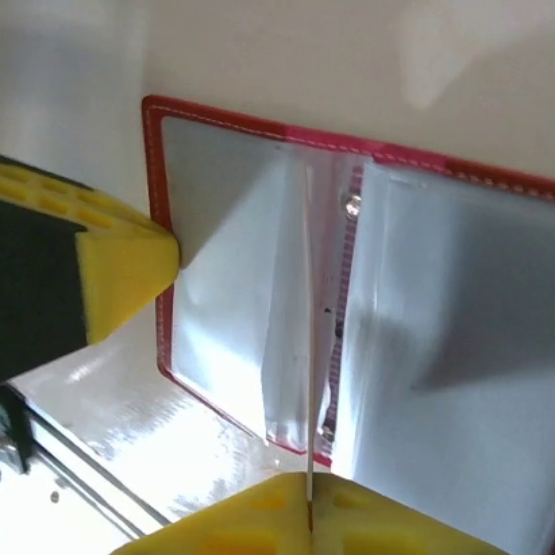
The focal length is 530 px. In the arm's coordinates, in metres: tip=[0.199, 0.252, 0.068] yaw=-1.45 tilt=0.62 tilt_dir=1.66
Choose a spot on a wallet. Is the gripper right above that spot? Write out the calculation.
Wallet: at (493, 339)
Going straight down, the gripper lands at: (427, 380)
Offset right in the picture ~ 0.014 m
Offset up in the picture ~ 0.015 m
Picture right, in the arm's axes = (cos(yaw), sin(yaw)) = (cos(-1.45), sin(-1.45)) = (0.121, -0.993)
Picture up, in the arm's axes = (-sin(yaw), cos(yaw)) = (0.993, 0.121)
Move = offset right * picture right + offset up * picture up = 0.014 * (0.121, -0.993) + 0.015 * (0.993, 0.121) = (0.017, -0.012) m
New position = tip + move = (0.199, 0.252) + (0.017, -0.012) = (0.216, 0.240) m
Distance to move = sqrt(0.017**2 + (-0.012)**2) = 0.021 m
Lined up (within 0.02 m)? 0.021 >= 0.02, so no
